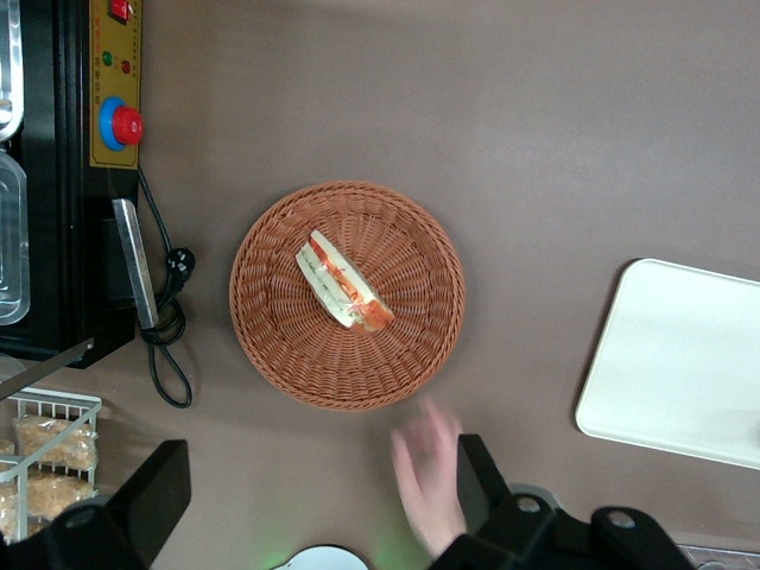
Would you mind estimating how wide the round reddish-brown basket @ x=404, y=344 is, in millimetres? 294 millimetres.
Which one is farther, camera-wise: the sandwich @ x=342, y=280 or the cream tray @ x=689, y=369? The cream tray.
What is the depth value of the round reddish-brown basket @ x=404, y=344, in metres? 0.630 metres.
